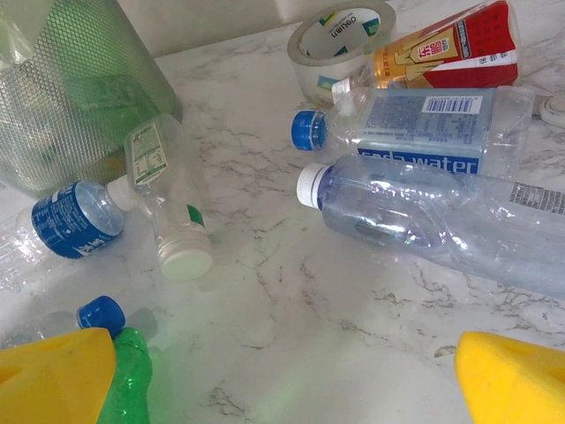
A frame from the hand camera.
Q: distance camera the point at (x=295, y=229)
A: 27.5 cm.
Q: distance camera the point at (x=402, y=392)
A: 19.0 cm.
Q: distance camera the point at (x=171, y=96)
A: 40.6 cm.
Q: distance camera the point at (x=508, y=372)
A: 7.3 cm.
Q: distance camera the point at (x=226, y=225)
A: 30.2 cm.
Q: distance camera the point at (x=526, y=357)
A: 7.4 cm.
